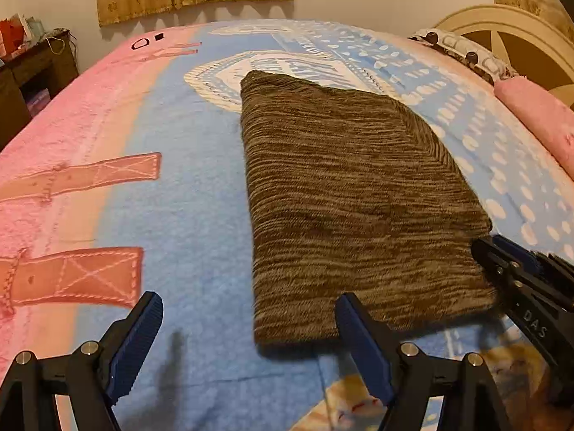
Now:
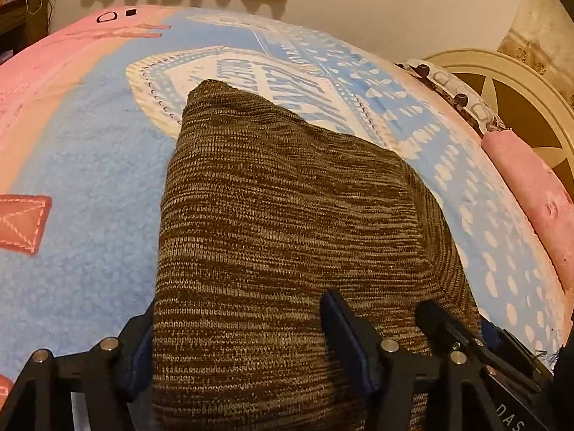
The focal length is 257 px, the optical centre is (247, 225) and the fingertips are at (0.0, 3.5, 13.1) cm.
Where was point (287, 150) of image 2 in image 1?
[309, 100]
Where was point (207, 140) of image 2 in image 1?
[261, 100]
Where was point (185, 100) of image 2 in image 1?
[237, 87]
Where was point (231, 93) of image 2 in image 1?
[269, 76]
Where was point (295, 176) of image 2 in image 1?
[316, 111]
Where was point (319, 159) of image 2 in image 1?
[331, 103]
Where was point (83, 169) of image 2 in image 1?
[175, 138]
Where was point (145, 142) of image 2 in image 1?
[216, 117]
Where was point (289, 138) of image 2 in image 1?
[309, 94]
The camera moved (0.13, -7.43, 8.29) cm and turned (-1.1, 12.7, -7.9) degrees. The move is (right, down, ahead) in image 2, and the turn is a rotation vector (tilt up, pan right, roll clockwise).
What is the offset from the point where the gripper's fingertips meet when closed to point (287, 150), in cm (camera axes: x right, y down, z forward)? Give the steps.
Match in image 1: (309, 100)
Lens distortion: too large to triangulate
Depth by eye ≈ 14.4 cm
Right of the camera ≈ 2.3 cm
Down from the camera ≈ -4.4 cm
Offset = (right, down, depth) - fingertips = (2.3, -4.4, 14.4) - (0.0, 3.5, 13.1) = (2.3, -7.9, 1.3) cm
Between the fingers? no
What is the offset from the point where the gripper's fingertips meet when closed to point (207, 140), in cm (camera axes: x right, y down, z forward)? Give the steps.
Match in image 1: (261, 100)
Lens distortion: too large to triangulate
Depth by eye ≈ 13.2 cm
Right of the camera ≈ -2.1 cm
Down from the camera ≈ -4.6 cm
Offset = (right, down, depth) - fingertips = (-2.1, -4.6, 13.2) - (0.0, 3.5, 13.1) = (-2.1, -8.1, 0.1) cm
Between the fingers? no
